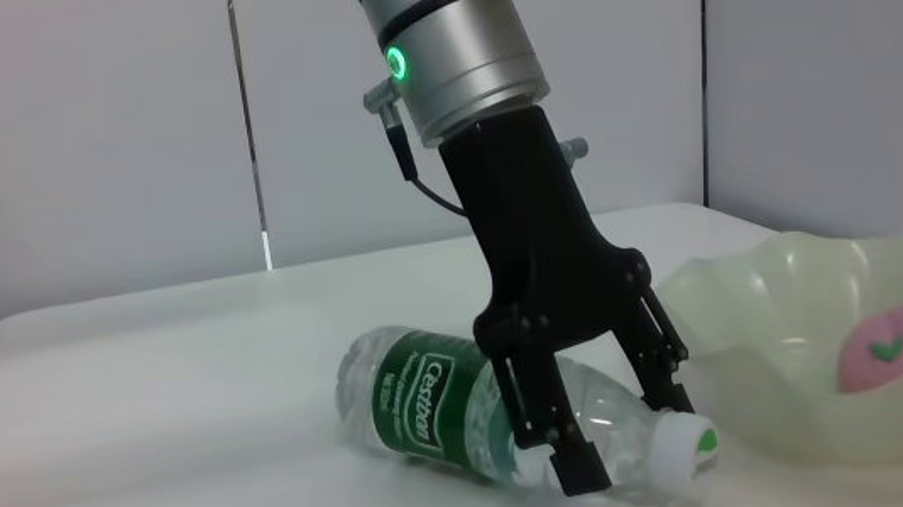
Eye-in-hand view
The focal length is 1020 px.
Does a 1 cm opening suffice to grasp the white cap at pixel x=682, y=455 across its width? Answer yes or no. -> no
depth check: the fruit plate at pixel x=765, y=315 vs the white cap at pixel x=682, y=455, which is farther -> the fruit plate
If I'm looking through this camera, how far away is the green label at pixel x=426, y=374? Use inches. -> ~18.1 in
